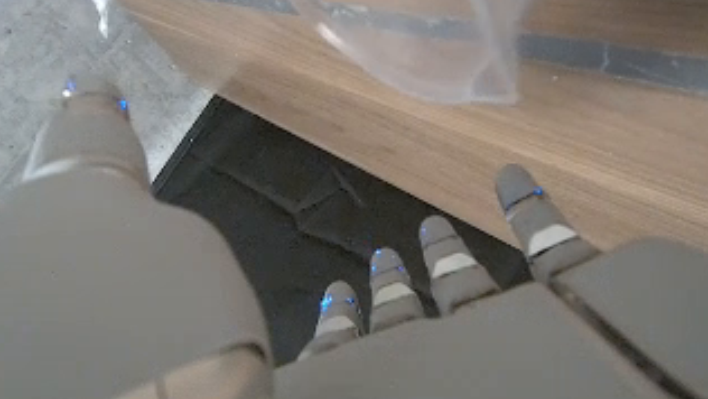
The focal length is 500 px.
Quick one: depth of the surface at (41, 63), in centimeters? 77.5 cm
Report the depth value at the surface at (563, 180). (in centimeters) 33.5 cm
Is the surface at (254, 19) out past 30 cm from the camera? Yes
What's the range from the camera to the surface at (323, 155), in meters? 0.704 m
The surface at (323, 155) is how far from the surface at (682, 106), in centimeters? 51.6 cm
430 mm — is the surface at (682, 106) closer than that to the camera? Yes
